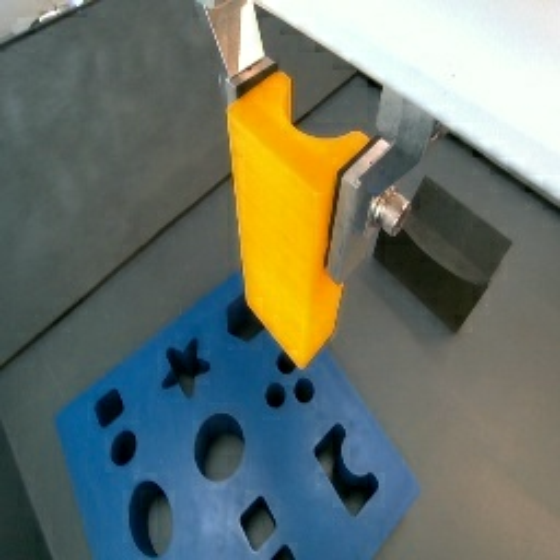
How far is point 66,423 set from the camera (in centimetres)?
30.3

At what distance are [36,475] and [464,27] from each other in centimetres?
41.7

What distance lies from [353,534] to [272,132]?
0.793 ft

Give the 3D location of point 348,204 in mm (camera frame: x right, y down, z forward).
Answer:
(24, -18, 108)

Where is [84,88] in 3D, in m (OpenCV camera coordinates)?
(-0.221, -0.170, 0.396)

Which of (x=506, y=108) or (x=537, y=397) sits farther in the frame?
(x=537, y=397)

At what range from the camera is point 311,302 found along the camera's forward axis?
0.145 metres

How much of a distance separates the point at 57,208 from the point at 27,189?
0.105ft

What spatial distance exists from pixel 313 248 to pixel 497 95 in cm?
6.9

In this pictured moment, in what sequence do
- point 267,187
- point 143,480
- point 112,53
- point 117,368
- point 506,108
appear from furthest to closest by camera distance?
point 112,53 → point 117,368 → point 143,480 → point 267,187 → point 506,108

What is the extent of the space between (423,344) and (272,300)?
28.0 centimetres

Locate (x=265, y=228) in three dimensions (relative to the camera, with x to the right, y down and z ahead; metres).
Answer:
(-0.003, -0.017, 0.142)

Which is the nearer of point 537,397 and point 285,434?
point 285,434

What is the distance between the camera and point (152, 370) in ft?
1.059

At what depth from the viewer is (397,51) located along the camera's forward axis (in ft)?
0.236

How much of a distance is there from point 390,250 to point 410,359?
3.90 inches

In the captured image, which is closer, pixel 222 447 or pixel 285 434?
pixel 285 434

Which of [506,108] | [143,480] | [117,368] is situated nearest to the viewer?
[506,108]

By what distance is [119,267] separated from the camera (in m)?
0.431

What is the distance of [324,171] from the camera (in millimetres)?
113

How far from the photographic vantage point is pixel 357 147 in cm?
11.9

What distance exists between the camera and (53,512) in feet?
1.038

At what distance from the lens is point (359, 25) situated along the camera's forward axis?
76 mm
